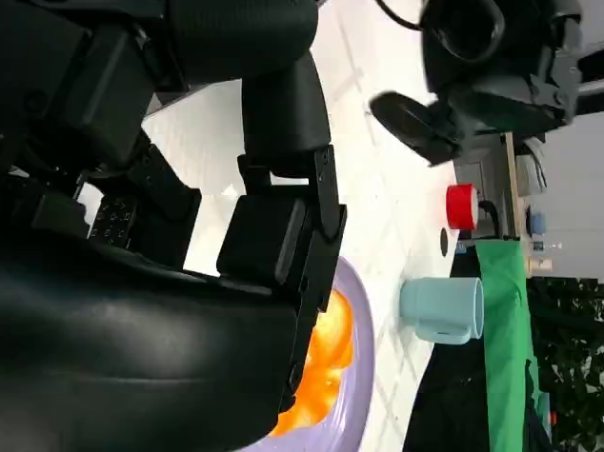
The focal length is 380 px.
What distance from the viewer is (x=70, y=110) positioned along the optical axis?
0.056 m

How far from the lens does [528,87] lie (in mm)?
201

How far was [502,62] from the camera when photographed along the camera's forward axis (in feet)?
0.678

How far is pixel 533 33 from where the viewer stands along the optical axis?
202 mm

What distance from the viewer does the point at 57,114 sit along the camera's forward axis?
5.6cm

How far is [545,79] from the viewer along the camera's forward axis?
20.2cm

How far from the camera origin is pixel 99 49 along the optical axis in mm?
59
